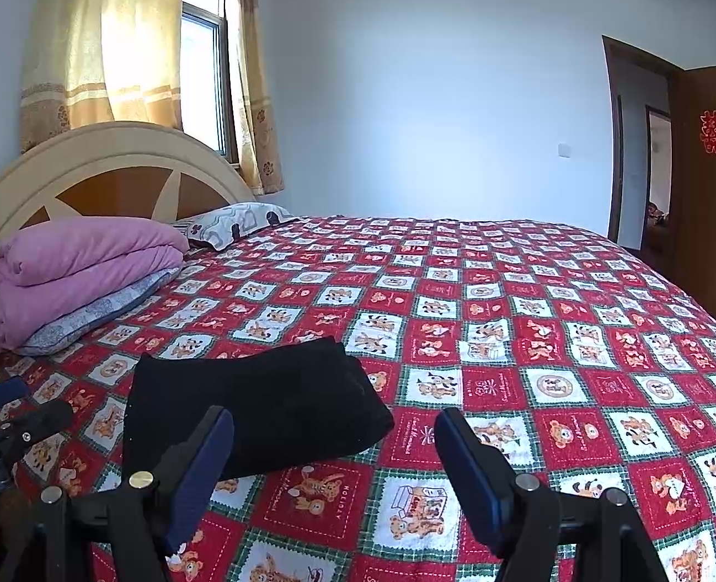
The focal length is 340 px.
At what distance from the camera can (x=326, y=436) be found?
302mm

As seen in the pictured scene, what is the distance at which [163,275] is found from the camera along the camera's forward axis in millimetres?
780

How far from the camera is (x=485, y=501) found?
6.9cm

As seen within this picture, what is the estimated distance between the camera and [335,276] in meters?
0.798

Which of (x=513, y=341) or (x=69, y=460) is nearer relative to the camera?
(x=69, y=460)

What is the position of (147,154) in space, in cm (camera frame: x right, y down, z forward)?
(-81.4, -56.7, 107.6)

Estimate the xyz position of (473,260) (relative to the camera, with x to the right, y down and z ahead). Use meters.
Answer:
(0.327, -0.089, 0.921)

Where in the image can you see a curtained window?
[204, 74]

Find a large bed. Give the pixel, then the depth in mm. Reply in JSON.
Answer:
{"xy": [494, 328], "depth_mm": 553}

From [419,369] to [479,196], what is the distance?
211.6 centimetres

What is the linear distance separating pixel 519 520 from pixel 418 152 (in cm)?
244.3

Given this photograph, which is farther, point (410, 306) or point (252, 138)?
point (252, 138)

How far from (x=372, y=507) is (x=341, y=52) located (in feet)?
8.724

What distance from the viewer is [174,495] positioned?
6.1 centimetres

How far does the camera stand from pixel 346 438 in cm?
30.4

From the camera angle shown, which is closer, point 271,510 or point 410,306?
point 271,510

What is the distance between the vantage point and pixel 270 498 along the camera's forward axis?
10.17 inches

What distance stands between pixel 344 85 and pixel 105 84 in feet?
5.630

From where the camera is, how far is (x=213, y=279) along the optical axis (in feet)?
2.613
